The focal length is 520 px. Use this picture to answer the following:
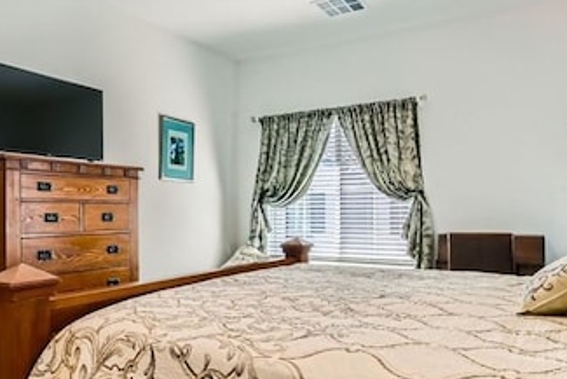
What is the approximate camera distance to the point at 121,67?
3951 mm

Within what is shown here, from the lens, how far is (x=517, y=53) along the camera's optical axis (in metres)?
4.12

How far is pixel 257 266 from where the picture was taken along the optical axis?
107 inches

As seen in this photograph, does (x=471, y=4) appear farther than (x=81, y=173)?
Yes

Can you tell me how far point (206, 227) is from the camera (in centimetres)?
479

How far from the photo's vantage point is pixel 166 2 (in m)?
3.86

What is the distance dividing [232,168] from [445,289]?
11.1ft

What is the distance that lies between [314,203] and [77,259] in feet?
8.18

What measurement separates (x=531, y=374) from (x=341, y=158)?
12.8ft

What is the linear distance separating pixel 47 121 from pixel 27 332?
2126mm

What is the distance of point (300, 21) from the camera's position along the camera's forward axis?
4290 millimetres

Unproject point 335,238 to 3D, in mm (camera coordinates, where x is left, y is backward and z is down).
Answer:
(-459, -4799, 451)

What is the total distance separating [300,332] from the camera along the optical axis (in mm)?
1252

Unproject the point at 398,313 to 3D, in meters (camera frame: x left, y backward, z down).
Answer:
(-0.33, -1.52, 0.36)

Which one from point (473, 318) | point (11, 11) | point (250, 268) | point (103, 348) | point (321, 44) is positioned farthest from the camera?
point (321, 44)

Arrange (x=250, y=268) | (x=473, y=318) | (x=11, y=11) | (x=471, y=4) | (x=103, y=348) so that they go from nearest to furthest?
(x=103, y=348)
(x=473, y=318)
(x=250, y=268)
(x=11, y=11)
(x=471, y=4)

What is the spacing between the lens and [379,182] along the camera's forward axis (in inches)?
178

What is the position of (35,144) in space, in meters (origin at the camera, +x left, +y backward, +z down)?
(1.51, -3.06, -0.27)

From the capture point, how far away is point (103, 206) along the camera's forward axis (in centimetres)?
313

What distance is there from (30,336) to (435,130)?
3685mm

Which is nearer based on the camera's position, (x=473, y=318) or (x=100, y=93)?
(x=473, y=318)

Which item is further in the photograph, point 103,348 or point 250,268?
point 250,268

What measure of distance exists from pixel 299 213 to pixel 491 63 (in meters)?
2.03
